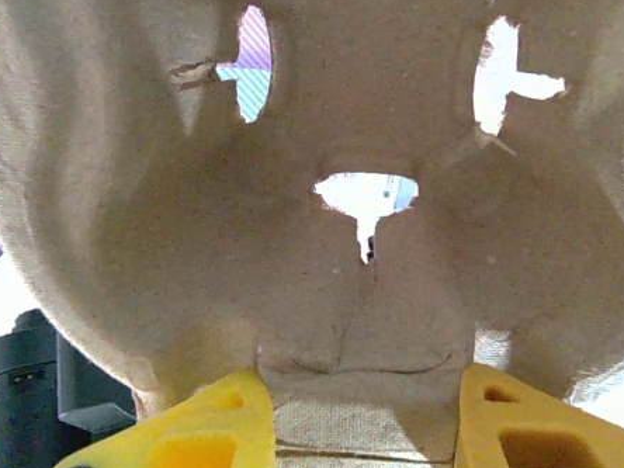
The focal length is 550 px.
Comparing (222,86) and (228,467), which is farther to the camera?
(222,86)

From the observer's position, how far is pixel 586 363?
8.1 cm

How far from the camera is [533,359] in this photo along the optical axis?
8.7 centimetres

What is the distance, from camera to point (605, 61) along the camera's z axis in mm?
80

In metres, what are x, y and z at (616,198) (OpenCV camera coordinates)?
(0.047, -0.005, 0.081)

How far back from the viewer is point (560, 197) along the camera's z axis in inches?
3.78

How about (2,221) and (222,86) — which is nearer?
(2,221)

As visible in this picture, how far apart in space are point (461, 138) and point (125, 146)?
2.73 inches

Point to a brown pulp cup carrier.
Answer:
(363, 68)

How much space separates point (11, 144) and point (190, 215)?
0.036 m

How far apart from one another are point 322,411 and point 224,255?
0.115ft

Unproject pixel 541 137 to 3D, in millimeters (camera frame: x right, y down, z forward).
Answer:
(41, -17, 95)

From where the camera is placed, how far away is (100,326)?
0.085m

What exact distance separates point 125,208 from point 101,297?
0.047 ft

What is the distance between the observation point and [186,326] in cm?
9.2

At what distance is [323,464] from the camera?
8.3 cm

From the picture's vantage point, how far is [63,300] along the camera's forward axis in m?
0.082
